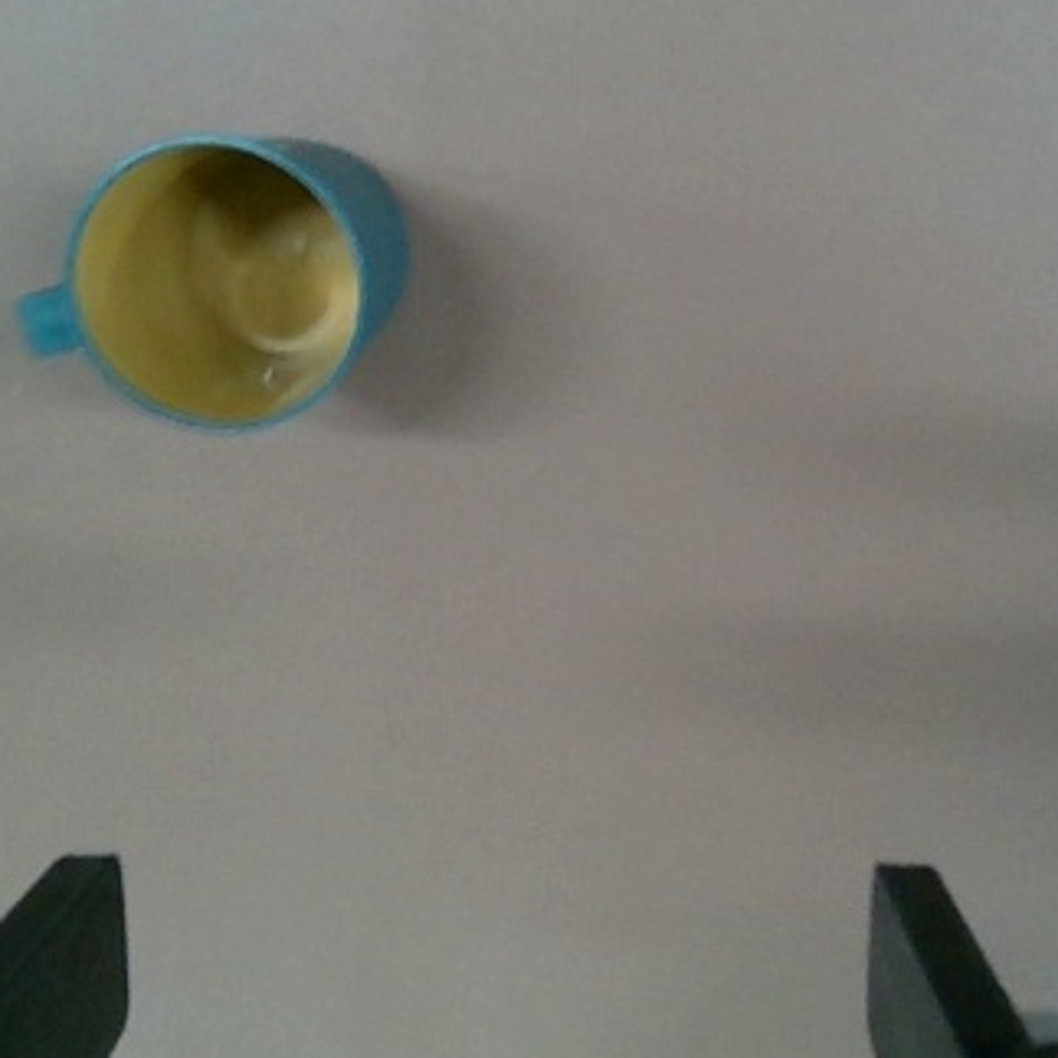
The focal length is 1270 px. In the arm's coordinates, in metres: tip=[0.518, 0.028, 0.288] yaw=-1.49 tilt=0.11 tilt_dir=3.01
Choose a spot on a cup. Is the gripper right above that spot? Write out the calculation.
Cup: pixel (234, 270)
Spot straight below the gripper: (574, 417)
Gap right in the picture: about -0.118 m
Gap up in the picture: about 0.054 m
Picture right, in the arm's axes = (cos(yaw), sin(yaw)) = (cos(-1.49), sin(-1.49)) = (0.081, -0.997)
Picture up, in the arm's axes = (-sin(yaw), cos(yaw)) = (0.997, 0.081)
Move = gap right * picture right + gap up * picture up = -0.118 * (0.081, -0.997) + 0.054 * (0.997, 0.081) = (0.044, 0.122) m
New position = tip + move = (0.518, 0.028) + (0.044, 0.122) = (0.562, 0.150) m
Length of the move = sqrt(0.044^2 + 0.122^2) = 0.130 m
Lined up (within 0.02 m)? 0.130 >= 0.02, so no
